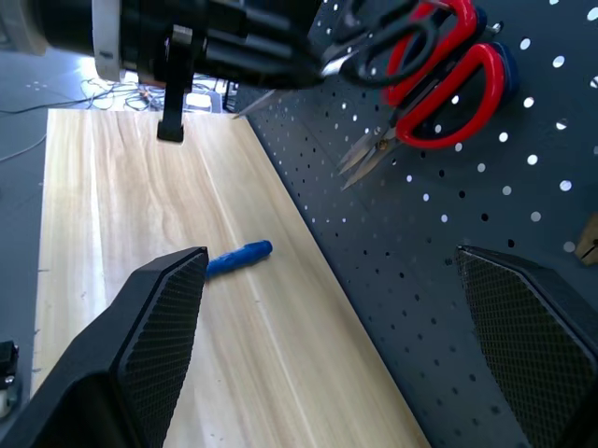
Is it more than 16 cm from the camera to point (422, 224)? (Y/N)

Y

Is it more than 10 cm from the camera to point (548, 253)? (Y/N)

Y

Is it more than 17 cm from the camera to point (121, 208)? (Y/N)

Y

